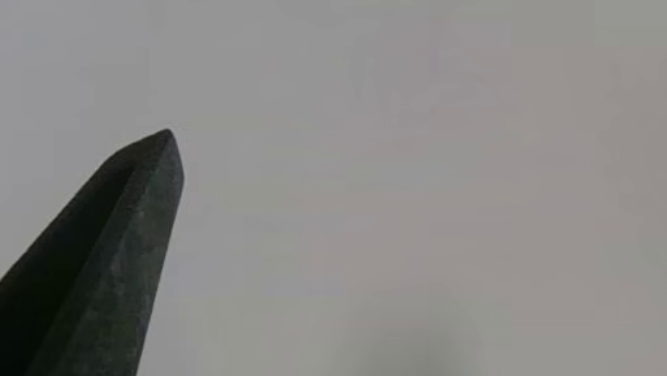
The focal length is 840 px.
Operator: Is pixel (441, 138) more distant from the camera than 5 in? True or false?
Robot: True.
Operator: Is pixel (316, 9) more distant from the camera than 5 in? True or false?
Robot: True.
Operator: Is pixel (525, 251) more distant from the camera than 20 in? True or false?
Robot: False.
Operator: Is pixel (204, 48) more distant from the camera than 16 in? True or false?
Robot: False.
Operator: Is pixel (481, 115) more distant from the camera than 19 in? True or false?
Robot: False.
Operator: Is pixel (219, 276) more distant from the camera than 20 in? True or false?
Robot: False.
